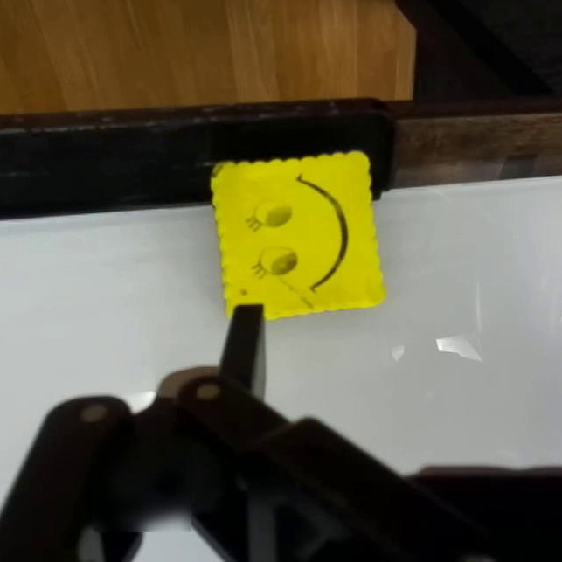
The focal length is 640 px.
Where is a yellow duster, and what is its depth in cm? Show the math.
Location: (301, 239)
Opposite edges: (217, 243), (374, 225)
Apparent size = √((374 − 217)² + (243 − 225)²) = 158 px
Physical size ≈ 5.0 cm
Depth = focal length × physical size / apparent size = 640 × 5.0 / 158 = 20.3 cm
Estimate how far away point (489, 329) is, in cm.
23.2
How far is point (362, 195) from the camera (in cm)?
20.7
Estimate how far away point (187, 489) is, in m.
0.116
